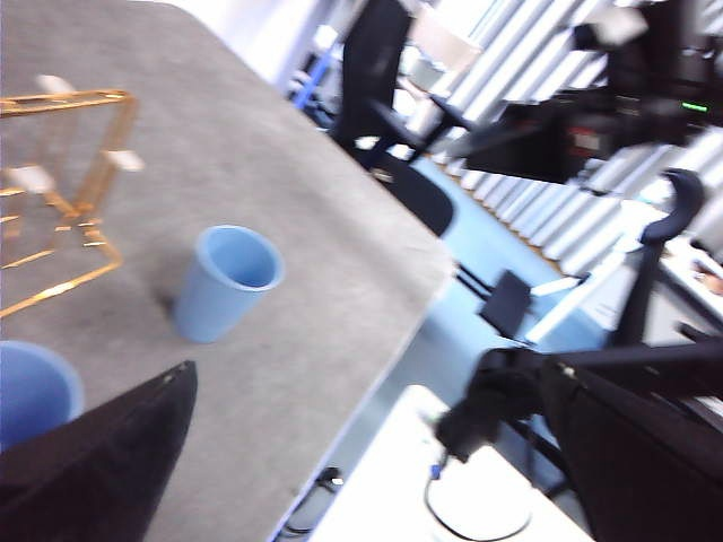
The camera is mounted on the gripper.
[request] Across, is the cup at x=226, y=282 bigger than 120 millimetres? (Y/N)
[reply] N
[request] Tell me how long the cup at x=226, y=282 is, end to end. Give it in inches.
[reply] ~5.1 inches
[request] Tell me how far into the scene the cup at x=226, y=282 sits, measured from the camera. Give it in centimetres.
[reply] ~47.1 centimetres
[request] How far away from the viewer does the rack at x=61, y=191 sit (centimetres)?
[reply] ~56.2 centimetres
